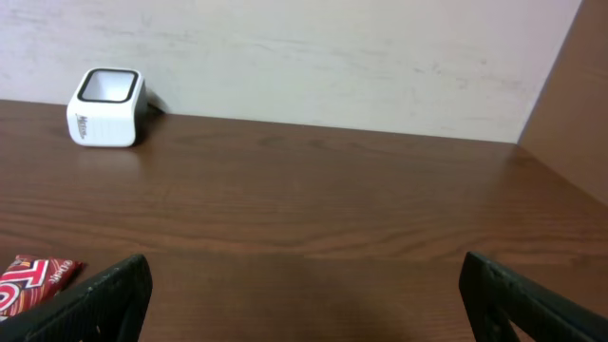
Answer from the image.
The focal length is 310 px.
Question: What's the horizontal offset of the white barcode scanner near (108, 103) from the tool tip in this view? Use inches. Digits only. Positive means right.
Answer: -10.6

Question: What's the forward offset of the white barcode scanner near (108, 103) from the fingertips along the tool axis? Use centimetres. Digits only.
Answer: 35.2

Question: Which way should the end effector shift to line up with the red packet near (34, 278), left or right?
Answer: left

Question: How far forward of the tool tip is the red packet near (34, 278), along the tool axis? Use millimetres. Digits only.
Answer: 110

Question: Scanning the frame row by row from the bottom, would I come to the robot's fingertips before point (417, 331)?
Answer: no

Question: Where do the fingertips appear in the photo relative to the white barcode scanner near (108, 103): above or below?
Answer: below

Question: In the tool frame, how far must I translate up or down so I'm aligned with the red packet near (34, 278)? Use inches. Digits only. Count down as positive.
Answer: 4.2

